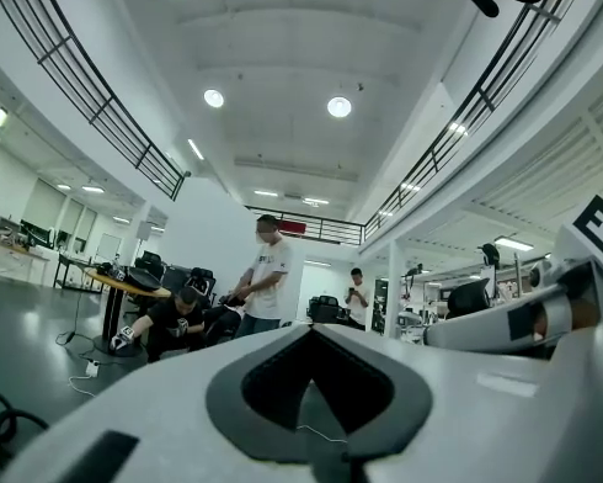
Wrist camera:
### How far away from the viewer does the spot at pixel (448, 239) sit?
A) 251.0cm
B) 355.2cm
B

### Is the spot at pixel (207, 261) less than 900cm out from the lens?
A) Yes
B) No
A

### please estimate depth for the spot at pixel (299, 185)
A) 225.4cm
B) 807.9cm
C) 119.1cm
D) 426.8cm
B

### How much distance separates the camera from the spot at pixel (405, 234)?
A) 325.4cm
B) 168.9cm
A

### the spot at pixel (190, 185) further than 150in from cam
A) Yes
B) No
A

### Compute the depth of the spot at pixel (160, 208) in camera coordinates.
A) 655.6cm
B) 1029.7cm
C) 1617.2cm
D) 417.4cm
D

